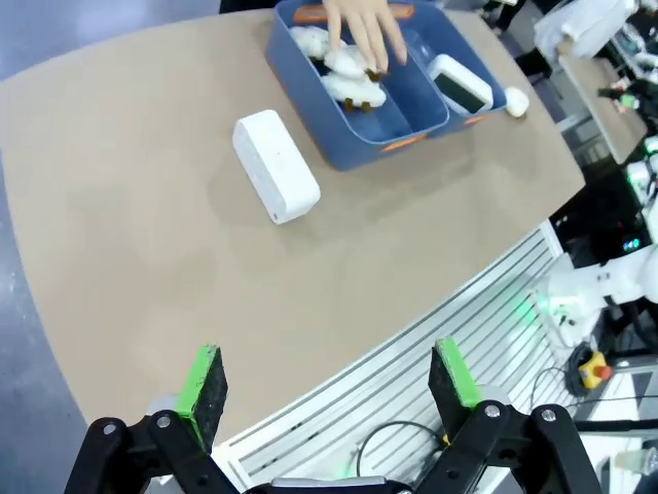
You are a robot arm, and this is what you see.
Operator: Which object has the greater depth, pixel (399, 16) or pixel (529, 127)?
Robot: pixel (529, 127)
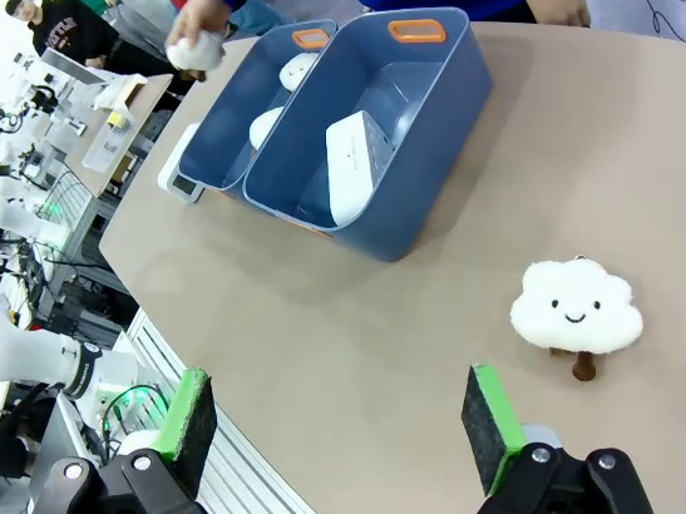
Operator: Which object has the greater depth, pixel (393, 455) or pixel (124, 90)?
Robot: pixel (124, 90)
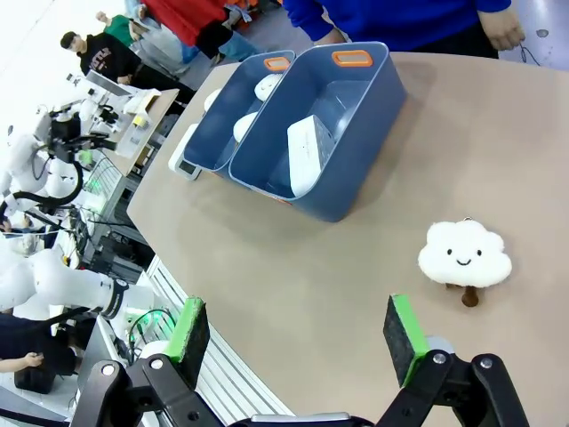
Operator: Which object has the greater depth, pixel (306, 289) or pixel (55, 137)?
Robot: pixel (55, 137)
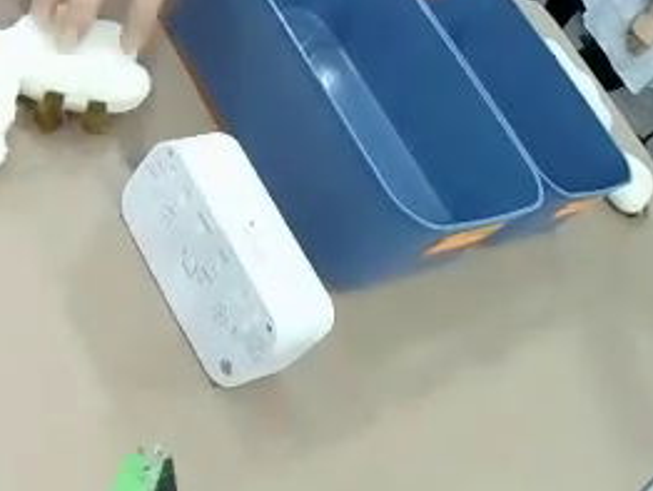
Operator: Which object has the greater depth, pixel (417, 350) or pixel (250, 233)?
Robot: pixel (417, 350)
